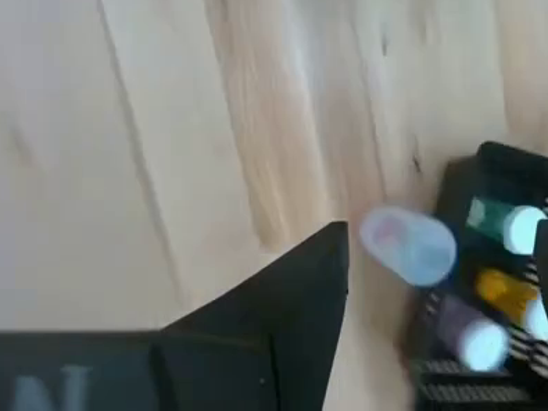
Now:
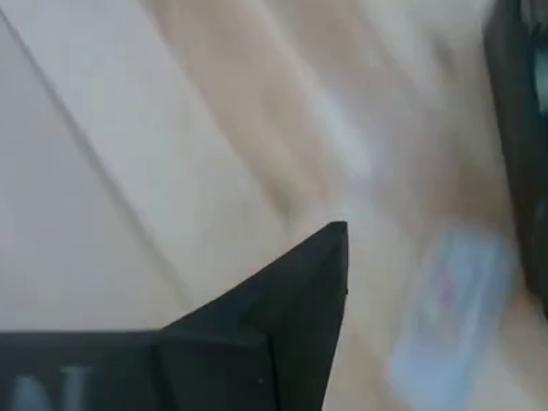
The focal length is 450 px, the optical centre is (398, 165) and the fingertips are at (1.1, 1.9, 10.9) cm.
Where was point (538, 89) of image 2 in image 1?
[471, 209]
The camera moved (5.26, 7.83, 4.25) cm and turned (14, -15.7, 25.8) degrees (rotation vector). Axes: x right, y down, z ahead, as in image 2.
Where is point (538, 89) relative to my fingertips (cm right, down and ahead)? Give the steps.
Match in image 1: (471, 209)
Lens distortion: small
With the camera's turn undone = (471, 209) rotated by (-14, 15.7, -25.8) degrees = (651, 259)
Parallax in y = 259 − 89 = 170 px
Pixels from centre = 259 − 165 = 94 px
Depth = (focal length × move down − pixels from centre × move ahead) ÷ parallax = (450 × 7.83 − 94 × 4.25) ÷ 170 = (3523.5 − 399.5) ÷ 170 = 3124 ÷ 170 = 18.4 cm
Right of the camera = (x − centre x) × depth ÷ focal length = (538 − 398) × 18.4 ÷ 450 = 5.7 cm
Down from the camera = (y − centre y) × depth ÷ focal length = (89 − 165) × 18.4 ÷ 450 = -3.1 cm
From the fingertips = (right, down, depth) − fingertips = (5.7, -3.1, 18.4) − (1.1, 1.9, 10.9) = (4.6, -5.0, 7.5) cm
Would closing now pinch that exact spot? no
